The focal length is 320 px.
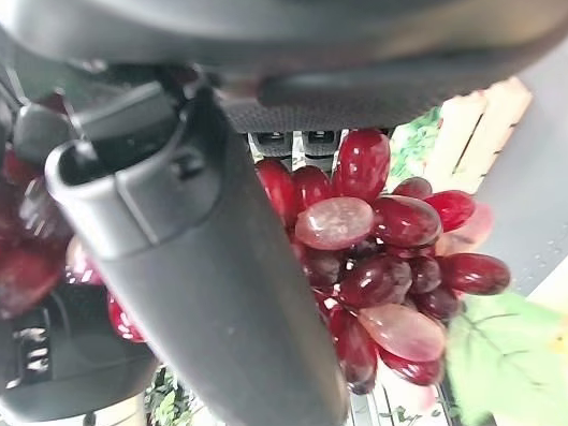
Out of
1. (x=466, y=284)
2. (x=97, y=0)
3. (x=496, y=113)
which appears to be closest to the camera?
(x=97, y=0)

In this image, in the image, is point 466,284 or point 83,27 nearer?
point 83,27

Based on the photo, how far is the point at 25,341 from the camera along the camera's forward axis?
4.72 inches

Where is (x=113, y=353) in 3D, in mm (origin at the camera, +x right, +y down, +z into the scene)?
(-76, 63, 140)

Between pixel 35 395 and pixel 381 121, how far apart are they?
0.16 metres

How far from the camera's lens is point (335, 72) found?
0.06m

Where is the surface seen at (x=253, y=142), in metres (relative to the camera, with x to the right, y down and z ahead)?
(-0.010, -0.024, 0.108)

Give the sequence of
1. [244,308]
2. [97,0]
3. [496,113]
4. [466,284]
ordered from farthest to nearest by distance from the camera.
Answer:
[496,113] > [466,284] > [244,308] > [97,0]

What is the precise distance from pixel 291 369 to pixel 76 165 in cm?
6.0

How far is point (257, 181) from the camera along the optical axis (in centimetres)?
6.5

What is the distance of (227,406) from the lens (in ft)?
0.23

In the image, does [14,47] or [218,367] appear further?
[218,367]

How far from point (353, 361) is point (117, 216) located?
84 millimetres

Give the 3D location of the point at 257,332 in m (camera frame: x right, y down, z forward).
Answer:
(-0.006, 0.025, 0.065)

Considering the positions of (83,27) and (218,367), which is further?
(218,367)

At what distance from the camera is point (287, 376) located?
0.07 metres

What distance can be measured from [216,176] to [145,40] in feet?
0.07

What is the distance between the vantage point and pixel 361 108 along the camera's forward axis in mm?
71

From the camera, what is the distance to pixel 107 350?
139 millimetres

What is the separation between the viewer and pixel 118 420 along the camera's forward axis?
0.15 m

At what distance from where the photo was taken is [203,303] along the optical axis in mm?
59

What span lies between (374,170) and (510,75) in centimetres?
4.3

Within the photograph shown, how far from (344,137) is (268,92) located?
0.165 feet
